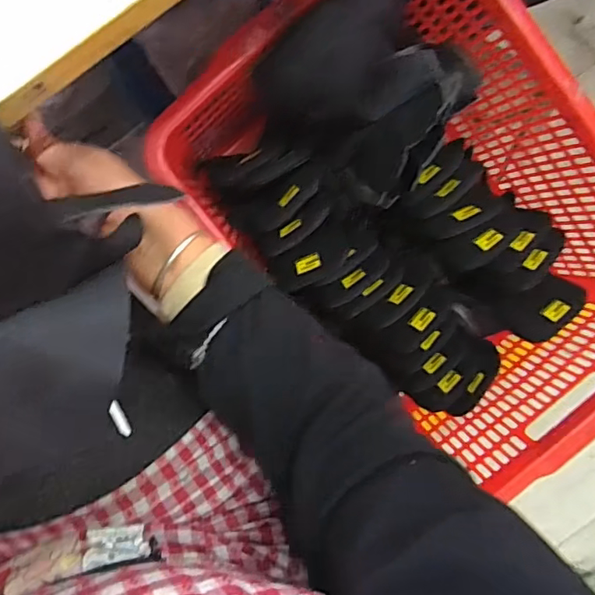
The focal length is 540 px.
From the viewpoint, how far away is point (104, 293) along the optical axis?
0.937ft

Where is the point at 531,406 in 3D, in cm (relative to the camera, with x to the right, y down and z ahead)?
(30.0, 13.9, 71.4)

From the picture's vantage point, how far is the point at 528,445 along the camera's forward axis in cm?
66.6

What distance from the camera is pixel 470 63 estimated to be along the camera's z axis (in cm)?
62.3

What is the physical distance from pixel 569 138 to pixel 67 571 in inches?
25.65

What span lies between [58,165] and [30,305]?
0.163 m

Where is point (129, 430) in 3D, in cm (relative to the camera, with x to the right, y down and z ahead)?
(-12.1, 9.5, 38.1)

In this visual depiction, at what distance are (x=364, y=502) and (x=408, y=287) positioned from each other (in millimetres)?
406

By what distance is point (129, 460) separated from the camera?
1.250 feet

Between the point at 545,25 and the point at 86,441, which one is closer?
the point at 86,441

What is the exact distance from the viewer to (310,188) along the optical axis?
2.075ft

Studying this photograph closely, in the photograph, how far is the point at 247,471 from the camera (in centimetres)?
41.8

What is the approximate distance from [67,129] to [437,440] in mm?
797

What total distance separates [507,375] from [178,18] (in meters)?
0.665

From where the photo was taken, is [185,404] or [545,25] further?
[545,25]

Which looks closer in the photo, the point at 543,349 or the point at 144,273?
the point at 144,273

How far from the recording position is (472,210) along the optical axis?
2.175 ft

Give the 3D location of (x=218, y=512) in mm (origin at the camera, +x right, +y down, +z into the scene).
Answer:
(-59, 156, 395)

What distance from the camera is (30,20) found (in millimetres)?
265

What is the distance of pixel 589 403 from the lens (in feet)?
2.184

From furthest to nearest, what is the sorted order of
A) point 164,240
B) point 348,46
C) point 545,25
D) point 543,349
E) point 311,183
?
point 545,25, point 543,349, point 311,183, point 348,46, point 164,240

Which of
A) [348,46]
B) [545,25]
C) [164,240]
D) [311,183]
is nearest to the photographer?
[164,240]

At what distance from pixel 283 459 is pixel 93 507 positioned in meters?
0.136
